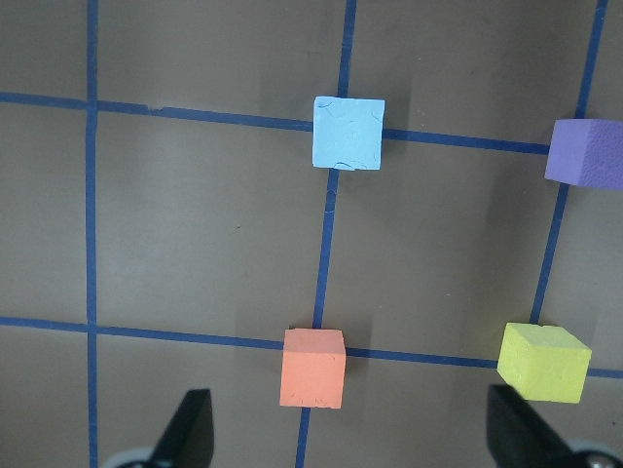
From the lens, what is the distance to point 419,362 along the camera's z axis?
0.51 metres

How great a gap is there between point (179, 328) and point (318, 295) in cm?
15.6

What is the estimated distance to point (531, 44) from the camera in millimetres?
434

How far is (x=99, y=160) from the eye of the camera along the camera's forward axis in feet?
1.50

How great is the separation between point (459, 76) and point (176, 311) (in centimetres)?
37.9

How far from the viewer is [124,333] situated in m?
0.50

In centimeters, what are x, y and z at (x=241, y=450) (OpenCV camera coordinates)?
(-8.4, 25.3, 52.9)

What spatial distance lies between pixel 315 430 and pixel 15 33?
1.695 ft

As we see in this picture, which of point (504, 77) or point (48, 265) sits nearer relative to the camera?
point (504, 77)

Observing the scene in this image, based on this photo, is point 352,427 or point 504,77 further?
point 352,427

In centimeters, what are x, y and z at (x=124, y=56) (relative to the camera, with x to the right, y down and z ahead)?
(-18.2, -17.1, 43.5)

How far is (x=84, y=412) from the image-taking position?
1.697 ft

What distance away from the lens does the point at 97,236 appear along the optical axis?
47.3cm

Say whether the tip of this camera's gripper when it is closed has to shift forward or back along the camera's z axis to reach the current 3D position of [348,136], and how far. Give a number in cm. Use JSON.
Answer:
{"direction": "forward", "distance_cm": 23.4}

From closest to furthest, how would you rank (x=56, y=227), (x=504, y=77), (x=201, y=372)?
1. (x=504, y=77)
2. (x=56, y=227)
3. (x=201, y=372)

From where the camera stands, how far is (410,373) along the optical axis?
1.668ft

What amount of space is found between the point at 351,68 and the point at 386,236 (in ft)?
0.56

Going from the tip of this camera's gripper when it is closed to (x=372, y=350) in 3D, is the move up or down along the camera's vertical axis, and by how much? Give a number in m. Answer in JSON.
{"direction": "down", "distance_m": 0.071}

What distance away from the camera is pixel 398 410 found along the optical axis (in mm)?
518

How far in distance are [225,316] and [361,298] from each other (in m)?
0.15

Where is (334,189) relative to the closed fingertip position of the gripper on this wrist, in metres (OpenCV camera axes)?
(0.010, -0.103, 0.304)

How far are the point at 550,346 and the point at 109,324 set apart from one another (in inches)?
18.03

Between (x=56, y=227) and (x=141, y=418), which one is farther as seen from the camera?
(x=141, y=418)

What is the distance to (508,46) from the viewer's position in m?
0.43

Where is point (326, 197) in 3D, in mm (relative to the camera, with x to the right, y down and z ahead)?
(13, -38, 465)

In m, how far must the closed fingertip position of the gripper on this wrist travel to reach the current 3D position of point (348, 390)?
0.37

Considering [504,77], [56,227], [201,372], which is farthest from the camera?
[201,372]
